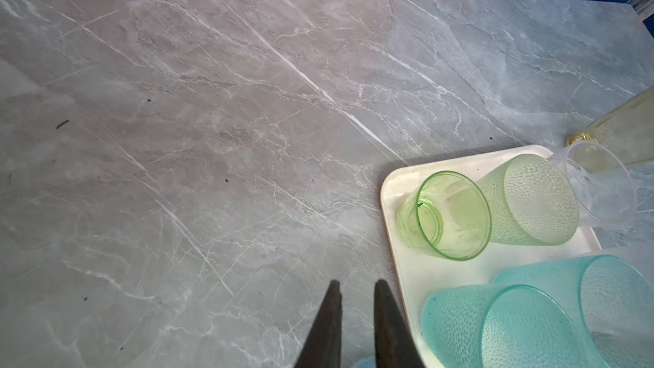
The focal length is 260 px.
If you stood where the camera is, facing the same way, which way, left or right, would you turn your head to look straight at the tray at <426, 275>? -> right
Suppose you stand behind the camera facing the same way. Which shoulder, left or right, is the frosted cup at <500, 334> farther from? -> left
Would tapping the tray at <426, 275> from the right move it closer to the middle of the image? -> yes
